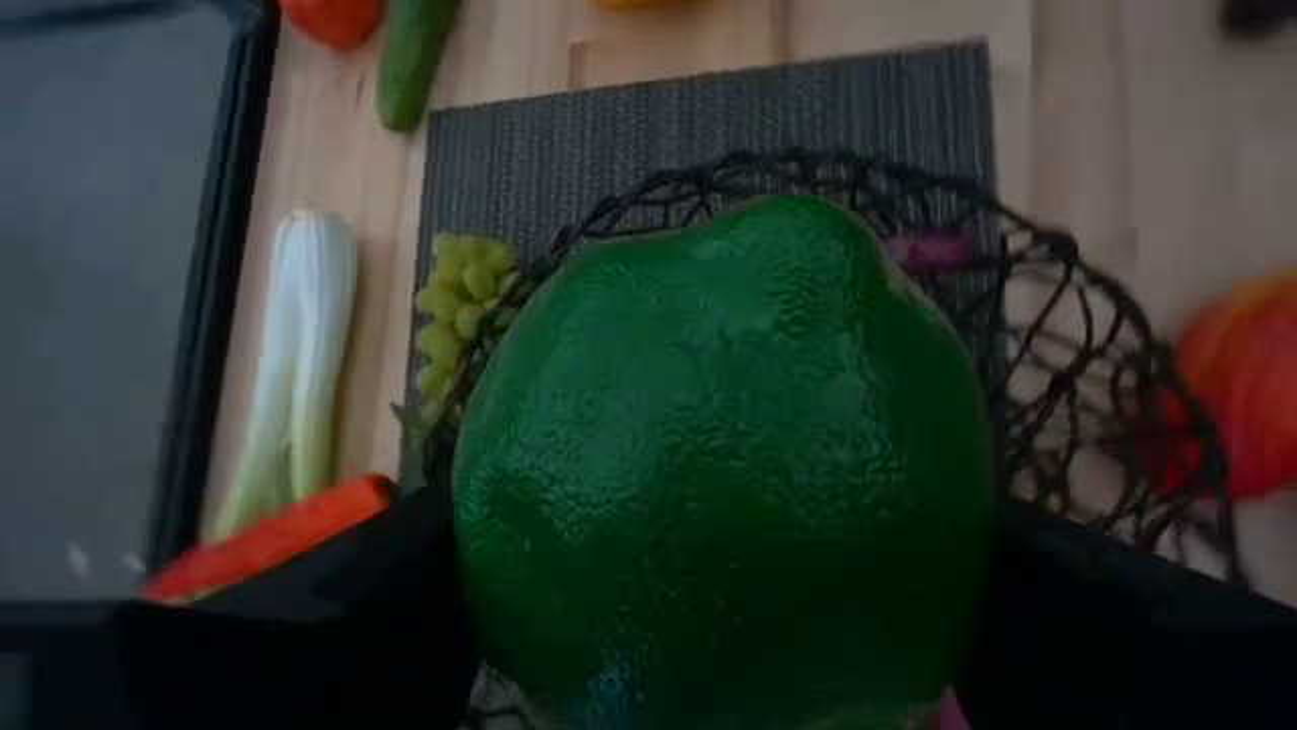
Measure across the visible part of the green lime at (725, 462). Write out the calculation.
True size: about 6.1 cm
Opposite edges: (454, 462), (992, 462)
Size in pixels = 992 - 454 = 538 px
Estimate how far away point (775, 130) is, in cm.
39.2
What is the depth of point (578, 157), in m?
0.423
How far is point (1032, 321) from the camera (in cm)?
33.6
